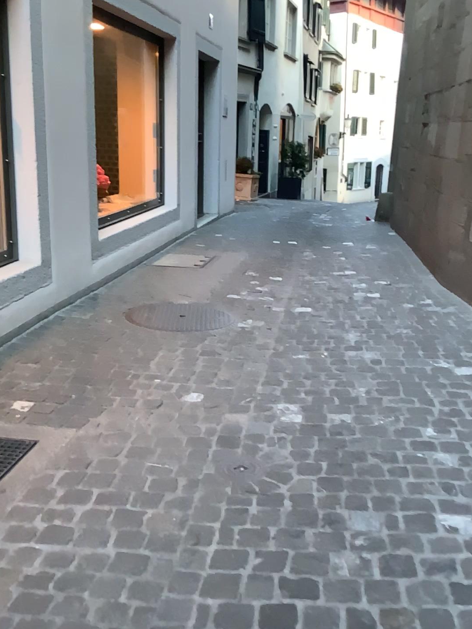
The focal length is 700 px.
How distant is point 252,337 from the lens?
13.6ft

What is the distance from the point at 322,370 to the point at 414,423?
0.75m

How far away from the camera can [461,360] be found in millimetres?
3658

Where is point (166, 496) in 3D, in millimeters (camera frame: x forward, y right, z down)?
(2386, -230, 607)

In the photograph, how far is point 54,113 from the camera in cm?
445

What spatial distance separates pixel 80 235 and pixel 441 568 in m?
3.56

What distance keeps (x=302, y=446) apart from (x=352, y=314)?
1.99 m

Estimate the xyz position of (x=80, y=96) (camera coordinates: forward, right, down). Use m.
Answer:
(4.73, -1.05, -1.48)

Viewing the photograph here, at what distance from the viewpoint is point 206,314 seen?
4.59 m

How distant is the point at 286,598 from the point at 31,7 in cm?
352

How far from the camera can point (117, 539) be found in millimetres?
2140

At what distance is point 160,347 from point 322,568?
83.5 inches

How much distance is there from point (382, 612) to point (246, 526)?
1.74 ft

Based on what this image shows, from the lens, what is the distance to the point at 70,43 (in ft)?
14.8

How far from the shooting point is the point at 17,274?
4.08 meters

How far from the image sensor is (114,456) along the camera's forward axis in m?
2.66

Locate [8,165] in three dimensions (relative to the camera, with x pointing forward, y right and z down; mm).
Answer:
(4133, -1334, -873)

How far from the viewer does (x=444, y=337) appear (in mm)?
4063
